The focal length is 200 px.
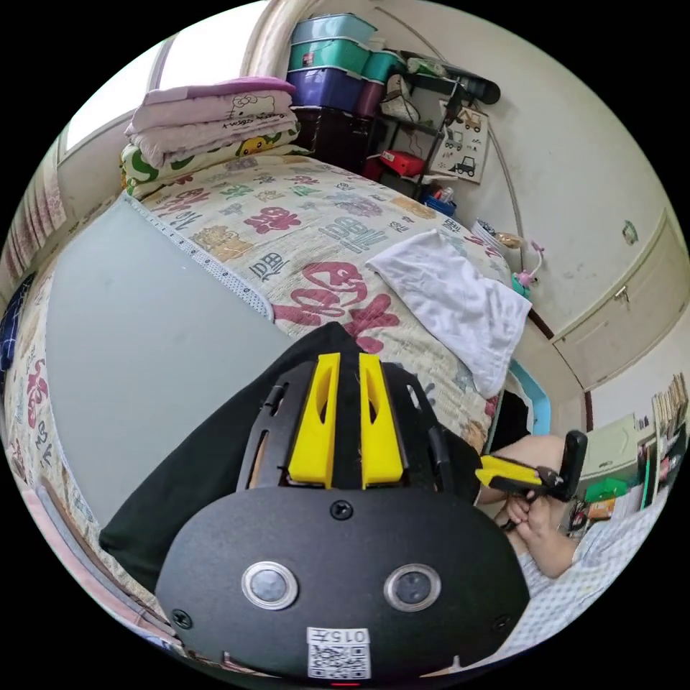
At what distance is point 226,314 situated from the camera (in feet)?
1.018

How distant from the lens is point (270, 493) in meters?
0.049

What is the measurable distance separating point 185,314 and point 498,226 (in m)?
2.369

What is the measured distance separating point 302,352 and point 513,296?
2.050 ft

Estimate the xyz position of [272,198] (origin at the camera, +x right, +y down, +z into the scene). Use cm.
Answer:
(-25.6, -53.3, 55.2)

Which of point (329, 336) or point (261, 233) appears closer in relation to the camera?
point (329, 336)

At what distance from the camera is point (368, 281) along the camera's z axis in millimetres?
450

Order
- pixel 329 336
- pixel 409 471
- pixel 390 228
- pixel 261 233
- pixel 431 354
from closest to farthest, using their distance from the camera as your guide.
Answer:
1. pixel 409 471
2. pixel 329 336
3. pixel 431 354
4. pixel 261 233
5. pixel 390 228

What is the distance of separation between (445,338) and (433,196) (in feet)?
6.012

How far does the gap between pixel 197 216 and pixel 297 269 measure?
432mm

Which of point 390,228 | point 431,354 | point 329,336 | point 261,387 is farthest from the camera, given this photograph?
point 390,228

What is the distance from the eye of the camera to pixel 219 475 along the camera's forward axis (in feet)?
0.611

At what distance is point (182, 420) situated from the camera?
21.9cm

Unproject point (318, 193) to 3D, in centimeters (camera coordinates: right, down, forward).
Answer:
(-10.9, -60.6, 63.0)

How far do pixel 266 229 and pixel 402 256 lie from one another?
36.7 cm

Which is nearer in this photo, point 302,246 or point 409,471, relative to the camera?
point 409,471

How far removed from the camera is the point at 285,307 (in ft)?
1.186

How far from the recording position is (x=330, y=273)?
0.434 metres

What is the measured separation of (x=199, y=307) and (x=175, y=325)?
5.6cm

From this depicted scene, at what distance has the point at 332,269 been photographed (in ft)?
1.445

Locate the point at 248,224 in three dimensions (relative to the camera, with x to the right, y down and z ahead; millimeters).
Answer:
(-274, -355, 459)

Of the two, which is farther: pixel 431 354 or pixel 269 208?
pixel 269 208

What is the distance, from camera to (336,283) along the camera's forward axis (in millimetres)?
423
